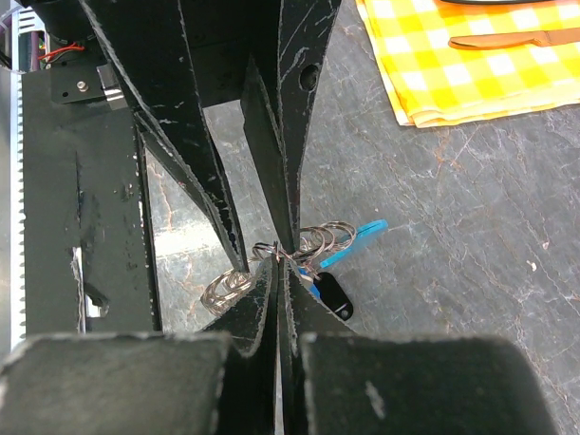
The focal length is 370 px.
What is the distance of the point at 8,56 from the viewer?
1.344 ft

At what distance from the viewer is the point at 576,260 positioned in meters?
0.35

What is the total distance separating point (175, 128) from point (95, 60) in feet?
1.19

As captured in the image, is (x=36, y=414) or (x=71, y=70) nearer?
(x=36, y=414)

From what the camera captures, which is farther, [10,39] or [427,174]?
[10,39]

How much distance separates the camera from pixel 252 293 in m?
0.11

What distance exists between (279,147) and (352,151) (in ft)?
0.84

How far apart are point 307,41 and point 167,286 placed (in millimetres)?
283

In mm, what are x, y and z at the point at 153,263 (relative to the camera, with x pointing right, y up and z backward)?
(-129, -43, -348)

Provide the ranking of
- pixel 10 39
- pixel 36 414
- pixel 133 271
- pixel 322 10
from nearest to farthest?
1. pixel 36 414
2. pixel 322 10
3. pixel 133 271
4. pixel 10 39

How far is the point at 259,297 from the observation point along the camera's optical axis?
10.3cm

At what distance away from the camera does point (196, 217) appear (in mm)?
359

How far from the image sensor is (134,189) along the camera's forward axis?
36.5 centimetres

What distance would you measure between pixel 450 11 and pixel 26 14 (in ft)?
1.62

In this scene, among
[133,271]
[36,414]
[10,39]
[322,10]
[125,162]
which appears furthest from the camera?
[10,39]

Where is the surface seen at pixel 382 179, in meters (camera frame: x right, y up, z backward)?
(0.092, 0.039, -0.373)

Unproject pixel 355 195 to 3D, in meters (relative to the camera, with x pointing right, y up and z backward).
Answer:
(0.064, 0.022, -0.368)

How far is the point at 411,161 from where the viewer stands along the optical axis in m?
0.38

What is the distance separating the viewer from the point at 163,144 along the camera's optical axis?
12.2 centimetres

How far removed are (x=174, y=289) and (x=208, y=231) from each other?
6.2 cm

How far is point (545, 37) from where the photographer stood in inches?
16.37

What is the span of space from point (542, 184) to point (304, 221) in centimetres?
24.3

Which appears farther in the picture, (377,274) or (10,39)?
(10,39)
